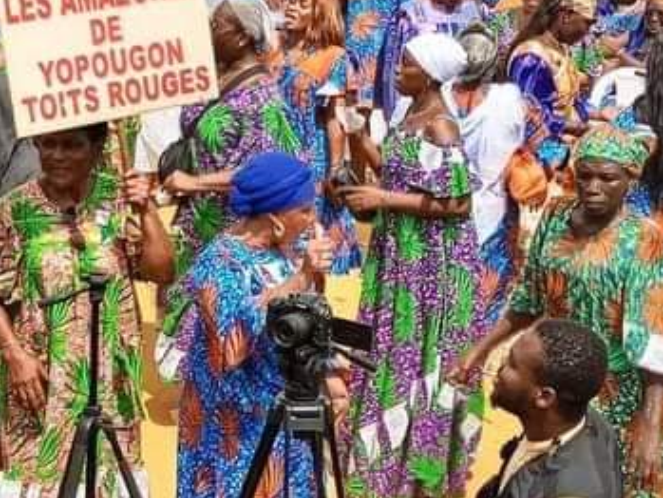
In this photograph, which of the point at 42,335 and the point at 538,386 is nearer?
the point at 538,386

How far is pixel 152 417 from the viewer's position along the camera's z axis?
6718mm

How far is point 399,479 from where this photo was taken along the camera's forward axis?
5.92 meters

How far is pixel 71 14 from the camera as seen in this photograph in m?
4.10

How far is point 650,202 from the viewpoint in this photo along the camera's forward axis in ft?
16.4

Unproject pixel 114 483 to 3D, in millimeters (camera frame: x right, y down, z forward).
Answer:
(-637, 689, 4737)

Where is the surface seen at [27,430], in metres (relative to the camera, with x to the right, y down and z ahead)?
(-0.88, 0.52, 4.63)

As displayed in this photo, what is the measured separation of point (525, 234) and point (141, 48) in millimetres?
4387

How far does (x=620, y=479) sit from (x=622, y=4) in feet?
18.6

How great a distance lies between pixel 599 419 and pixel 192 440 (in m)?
1.28

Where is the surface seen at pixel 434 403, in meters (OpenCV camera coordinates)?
(0.37, 0.55, 5.81)

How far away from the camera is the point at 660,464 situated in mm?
4732

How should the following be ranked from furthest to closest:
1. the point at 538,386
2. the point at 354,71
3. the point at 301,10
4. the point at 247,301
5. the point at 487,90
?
1. the point at 354,71
2. the point at 301,10
3. the point at 487,90
4. the point at 247,301
5. the point at 538,386

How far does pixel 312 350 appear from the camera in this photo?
11.8 feet

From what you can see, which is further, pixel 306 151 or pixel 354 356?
pixel 306 151

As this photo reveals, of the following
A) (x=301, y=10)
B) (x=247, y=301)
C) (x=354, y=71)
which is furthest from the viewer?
(x=354, y=71)

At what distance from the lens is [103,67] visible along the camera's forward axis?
4.17m

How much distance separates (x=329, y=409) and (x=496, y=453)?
10.2 ft

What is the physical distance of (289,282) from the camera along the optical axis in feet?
13.8

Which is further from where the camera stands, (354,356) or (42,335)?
(42,335)

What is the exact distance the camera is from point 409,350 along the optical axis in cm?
575

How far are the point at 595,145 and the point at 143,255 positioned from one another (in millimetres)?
1308

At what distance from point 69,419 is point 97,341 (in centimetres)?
43
